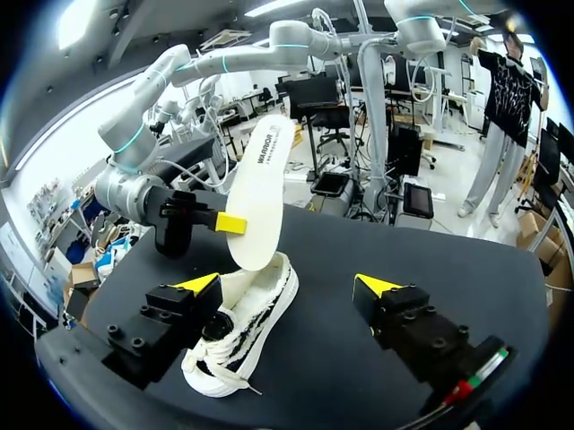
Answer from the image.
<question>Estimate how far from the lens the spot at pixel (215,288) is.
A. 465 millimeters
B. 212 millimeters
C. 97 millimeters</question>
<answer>C. 97 millimeters</answer>
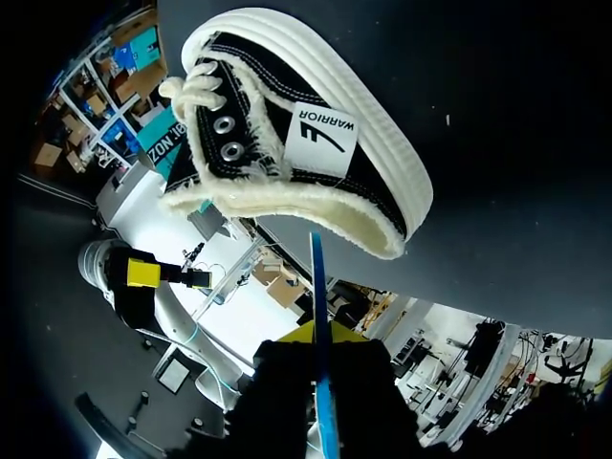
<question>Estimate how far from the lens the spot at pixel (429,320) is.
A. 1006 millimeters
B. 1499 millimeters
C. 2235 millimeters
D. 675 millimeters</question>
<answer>C. 2235 millimeters</answer>
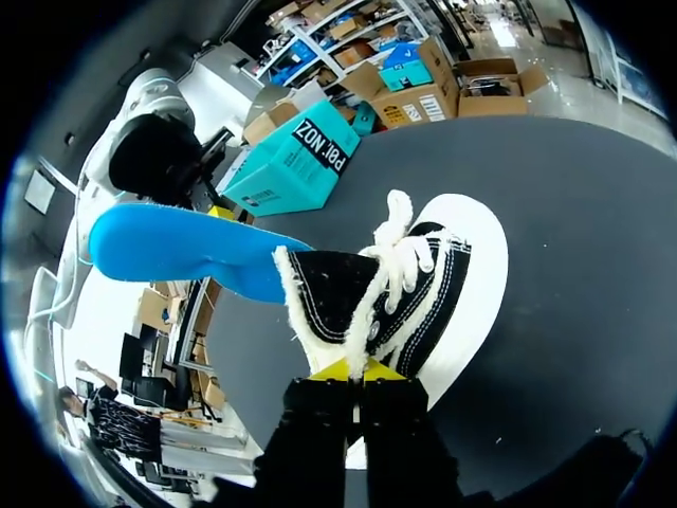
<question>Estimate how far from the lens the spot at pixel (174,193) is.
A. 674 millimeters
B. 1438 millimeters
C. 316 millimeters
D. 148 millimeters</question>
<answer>D. 148 millimeters</answer>
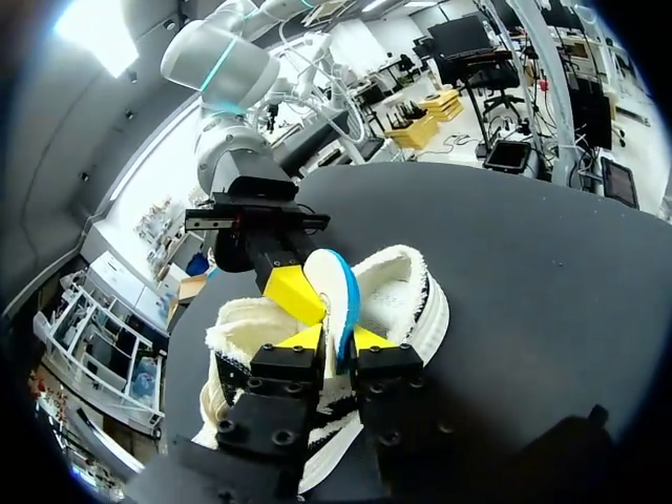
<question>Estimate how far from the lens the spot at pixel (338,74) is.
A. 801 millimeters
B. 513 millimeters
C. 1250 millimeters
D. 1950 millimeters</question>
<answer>C. 1250 millimeters</answer>
